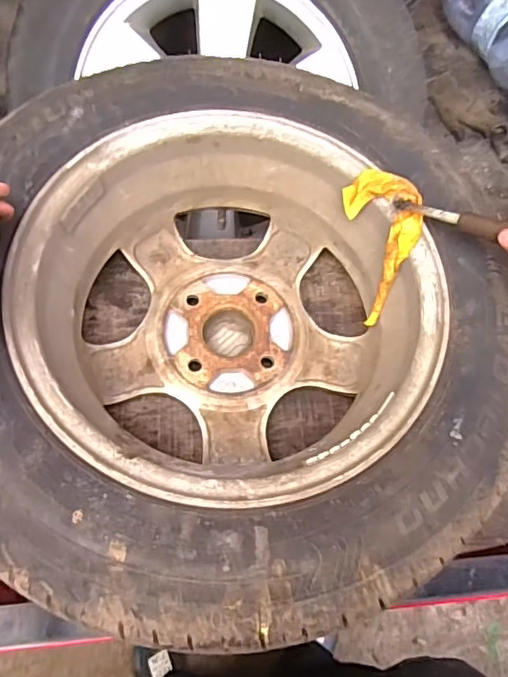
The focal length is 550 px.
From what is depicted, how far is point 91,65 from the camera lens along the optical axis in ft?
2.274

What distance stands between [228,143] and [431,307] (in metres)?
0.250

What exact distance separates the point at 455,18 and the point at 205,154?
991 millimetres

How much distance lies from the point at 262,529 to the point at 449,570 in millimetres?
302

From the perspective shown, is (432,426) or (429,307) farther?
(429,307)

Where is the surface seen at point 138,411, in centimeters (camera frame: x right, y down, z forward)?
(-11.3, 7.1, 55.5)

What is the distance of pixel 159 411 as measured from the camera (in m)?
0.558

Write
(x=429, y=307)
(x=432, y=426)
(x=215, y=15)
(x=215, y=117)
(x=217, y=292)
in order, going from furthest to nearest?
(x=215, y=15)
(x=217, y=292)
(x=215, y=117)
(x=429, y=307)
(x=432, y=426)

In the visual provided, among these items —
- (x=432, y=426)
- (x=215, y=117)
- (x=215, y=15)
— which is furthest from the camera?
(x=215, y=15)

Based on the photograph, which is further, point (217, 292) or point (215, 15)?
point (215, 15)

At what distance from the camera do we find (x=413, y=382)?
43.8 centimetres

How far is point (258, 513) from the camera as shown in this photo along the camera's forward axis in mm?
382

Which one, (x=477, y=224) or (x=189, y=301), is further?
(x=189, y=301)

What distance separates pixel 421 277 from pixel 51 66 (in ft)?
1.764

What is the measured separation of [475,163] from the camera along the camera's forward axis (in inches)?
43.65

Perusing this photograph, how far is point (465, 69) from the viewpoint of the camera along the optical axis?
1.198m

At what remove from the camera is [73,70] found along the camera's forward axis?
0.689 metres

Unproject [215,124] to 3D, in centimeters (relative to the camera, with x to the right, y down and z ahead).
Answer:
(-3.7, -20.5, 52.0)

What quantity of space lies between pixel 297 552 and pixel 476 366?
7.78 inches

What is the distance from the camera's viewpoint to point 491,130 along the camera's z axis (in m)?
1.121

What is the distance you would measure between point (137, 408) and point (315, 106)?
34.3 centimetres

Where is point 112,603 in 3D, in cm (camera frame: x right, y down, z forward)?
(-8.6, 16.2, 35.1)

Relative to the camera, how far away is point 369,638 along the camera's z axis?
126.2cm
